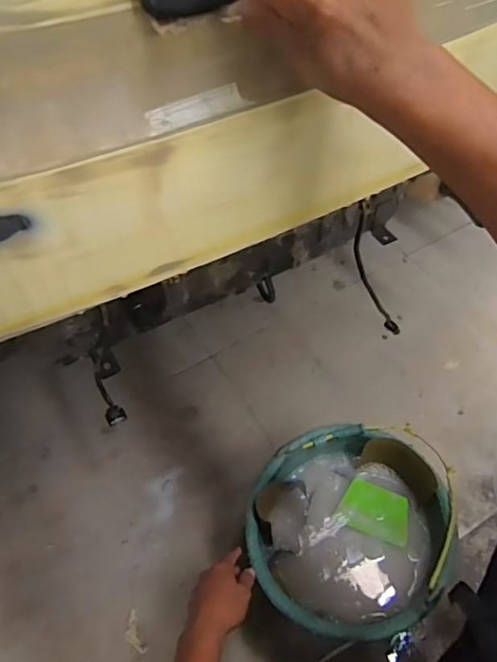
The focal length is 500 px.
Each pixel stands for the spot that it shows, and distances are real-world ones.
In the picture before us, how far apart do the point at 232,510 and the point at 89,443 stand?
36.0cm

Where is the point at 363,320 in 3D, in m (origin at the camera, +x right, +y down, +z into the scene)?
(0.277, -0.026, 1.220)

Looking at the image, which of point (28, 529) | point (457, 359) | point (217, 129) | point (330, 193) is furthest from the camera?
point (457, 359)

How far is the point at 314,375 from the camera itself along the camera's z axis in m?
1.117

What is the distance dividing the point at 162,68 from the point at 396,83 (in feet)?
0.490

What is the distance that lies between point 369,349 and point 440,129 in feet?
2.900

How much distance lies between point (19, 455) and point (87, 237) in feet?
2.799

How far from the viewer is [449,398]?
1079 millimetres

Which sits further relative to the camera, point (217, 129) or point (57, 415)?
point (57, 415)

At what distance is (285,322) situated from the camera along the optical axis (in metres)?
1.232

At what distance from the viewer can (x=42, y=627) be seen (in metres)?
0.859

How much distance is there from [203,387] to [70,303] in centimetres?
74.4

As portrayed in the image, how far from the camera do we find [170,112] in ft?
1.151

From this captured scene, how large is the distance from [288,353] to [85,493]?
527mm

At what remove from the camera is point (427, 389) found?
42.94 inches

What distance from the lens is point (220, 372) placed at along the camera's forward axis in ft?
3.824

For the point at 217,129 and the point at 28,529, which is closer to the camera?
the point at 217,129

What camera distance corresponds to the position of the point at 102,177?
352mm

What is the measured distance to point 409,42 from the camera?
30.4cm

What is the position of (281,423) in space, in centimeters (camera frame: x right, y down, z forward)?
(7.0, 19.4, 105.1)

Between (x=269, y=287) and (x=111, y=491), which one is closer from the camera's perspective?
(x=269, y=287)

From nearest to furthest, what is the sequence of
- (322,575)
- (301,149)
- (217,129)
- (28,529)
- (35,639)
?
1. (217,129)
2. (301,149)
3. (322,575)
4. (35,639)
5. (28,529)

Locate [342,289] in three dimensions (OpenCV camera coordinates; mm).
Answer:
(242, -106, 1292)
